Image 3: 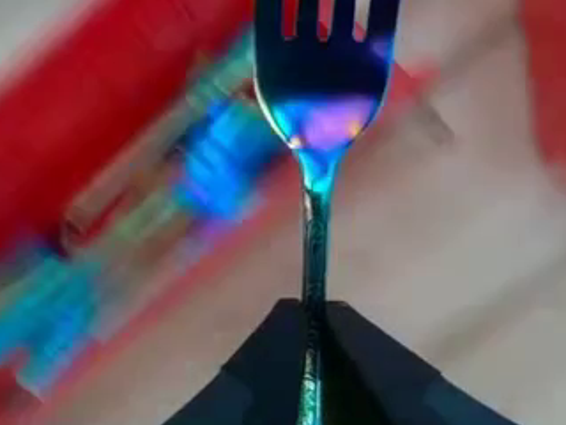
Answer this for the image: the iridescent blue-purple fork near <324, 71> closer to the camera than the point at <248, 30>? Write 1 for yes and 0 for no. 1
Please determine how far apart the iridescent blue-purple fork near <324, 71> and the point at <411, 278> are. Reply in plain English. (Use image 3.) Roughly 207 mm in a straight line.
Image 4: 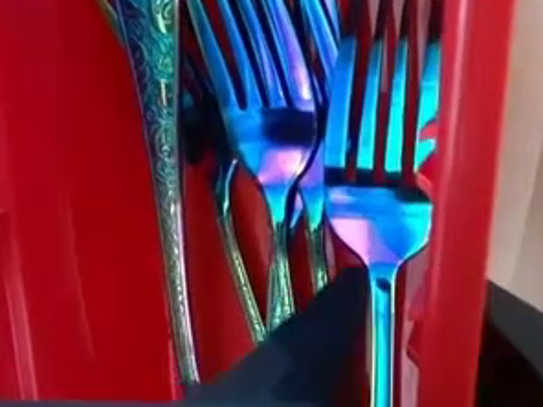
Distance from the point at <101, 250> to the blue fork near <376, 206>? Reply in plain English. That's roughly 74 mm.
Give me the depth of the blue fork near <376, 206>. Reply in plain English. Depth: 137 mm.
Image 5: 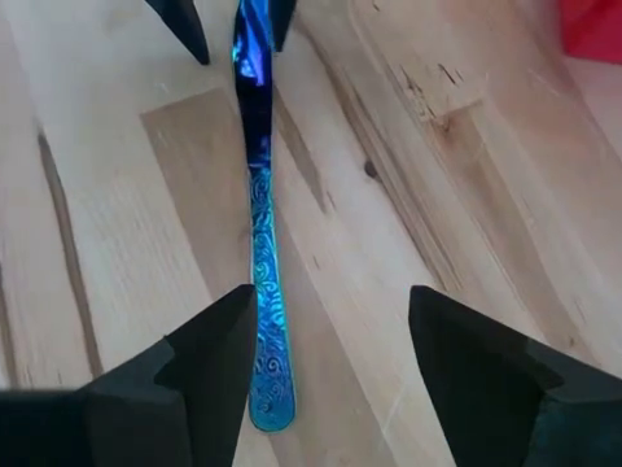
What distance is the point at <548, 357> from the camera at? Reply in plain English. Maybe 70 mm.
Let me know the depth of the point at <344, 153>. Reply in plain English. About 208 mm from the camera.
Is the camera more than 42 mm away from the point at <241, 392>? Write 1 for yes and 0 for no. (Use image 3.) 1
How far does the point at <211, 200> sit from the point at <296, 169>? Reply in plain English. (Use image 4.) My estimate is 28 mm.
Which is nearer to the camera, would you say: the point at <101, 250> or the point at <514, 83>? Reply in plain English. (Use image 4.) The point at <514, 83> is the nearer one.
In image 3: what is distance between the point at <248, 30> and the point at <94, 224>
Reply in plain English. roughly 128 mm
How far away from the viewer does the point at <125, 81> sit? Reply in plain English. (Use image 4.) Somewhere near 163 mm.
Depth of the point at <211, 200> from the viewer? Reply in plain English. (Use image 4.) Estimated at 164 mm.
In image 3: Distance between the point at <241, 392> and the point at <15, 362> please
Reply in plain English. Just about 263 mm.
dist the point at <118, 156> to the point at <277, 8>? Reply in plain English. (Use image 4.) Somewhere around 58 mm.
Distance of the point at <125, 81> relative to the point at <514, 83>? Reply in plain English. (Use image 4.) Close to 101 mm.
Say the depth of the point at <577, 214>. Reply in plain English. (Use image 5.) The point at <577, 214> sits about 216 mm away.
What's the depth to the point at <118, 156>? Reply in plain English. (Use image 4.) About 164 mm from the camera.
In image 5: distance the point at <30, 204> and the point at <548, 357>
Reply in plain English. Somewhere around 202 mm.
